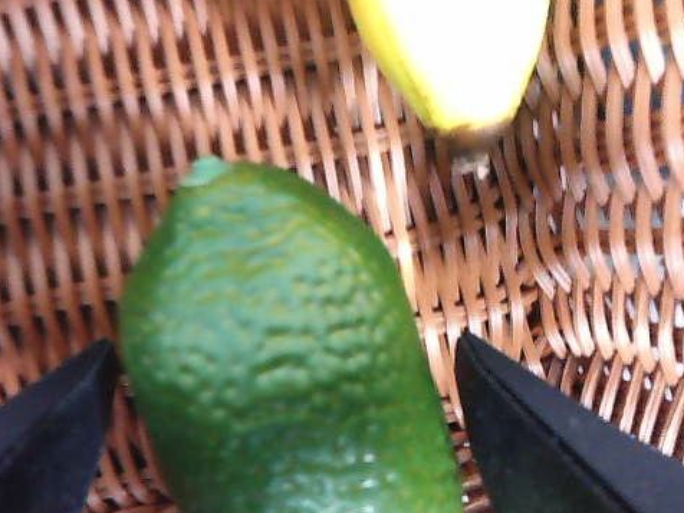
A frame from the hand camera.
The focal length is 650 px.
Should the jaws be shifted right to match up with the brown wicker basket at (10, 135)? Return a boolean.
false
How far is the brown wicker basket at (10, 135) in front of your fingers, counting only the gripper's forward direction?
~0.038 metres
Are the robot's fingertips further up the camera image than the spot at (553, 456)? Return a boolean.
true
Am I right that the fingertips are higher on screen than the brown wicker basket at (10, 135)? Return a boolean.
false
